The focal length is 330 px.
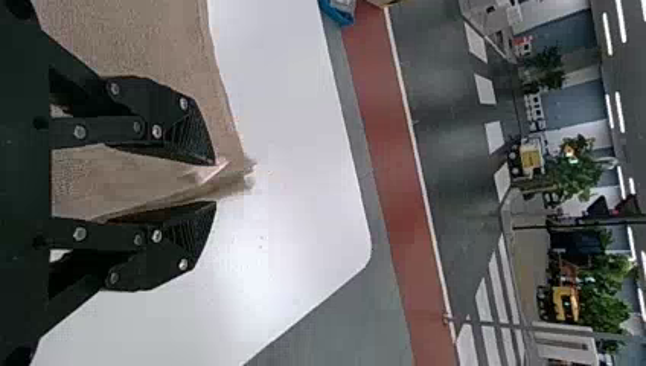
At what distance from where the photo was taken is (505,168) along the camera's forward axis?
7420 mm

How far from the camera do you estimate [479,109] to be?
19.570 feet

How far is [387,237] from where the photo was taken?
7.654 ft

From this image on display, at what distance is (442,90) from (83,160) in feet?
14.23

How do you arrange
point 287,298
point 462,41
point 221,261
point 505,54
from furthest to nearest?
point 505,54 > point 462,41 > point 287,298 > point 221,261

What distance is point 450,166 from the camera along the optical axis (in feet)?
12.83

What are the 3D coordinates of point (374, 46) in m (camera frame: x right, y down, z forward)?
(0.367, -1.078, 2.634)

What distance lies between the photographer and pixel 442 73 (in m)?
4.22

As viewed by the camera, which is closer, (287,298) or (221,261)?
(221,261)

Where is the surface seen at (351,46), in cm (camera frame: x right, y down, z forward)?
(16.2, -94.5, 231.0)

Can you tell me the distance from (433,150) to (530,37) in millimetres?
12707

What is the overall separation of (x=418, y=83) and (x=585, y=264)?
12335mm

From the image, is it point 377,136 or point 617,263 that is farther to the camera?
point 617,263

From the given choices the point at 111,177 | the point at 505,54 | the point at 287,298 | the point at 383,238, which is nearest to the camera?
the point at 111,177

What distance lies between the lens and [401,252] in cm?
248.2

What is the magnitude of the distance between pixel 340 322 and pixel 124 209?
169.0 cm

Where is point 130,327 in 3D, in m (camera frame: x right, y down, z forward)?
(-0.143, 0.105, 0.237)

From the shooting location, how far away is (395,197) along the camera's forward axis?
2541mm

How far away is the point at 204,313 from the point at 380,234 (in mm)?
2039

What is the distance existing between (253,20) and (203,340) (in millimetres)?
342

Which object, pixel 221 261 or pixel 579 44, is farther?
pixel 579 44

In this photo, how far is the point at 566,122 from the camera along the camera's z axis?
42.240ft

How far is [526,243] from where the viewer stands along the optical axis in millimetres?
7820
